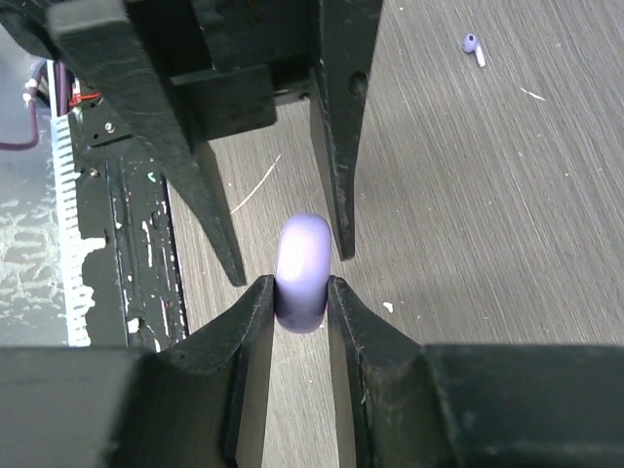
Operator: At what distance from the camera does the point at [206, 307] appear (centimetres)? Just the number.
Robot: 37
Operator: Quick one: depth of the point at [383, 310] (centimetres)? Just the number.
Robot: 34
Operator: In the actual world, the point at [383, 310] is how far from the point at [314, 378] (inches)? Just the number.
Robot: 3
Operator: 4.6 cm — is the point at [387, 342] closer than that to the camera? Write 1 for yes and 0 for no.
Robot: 0
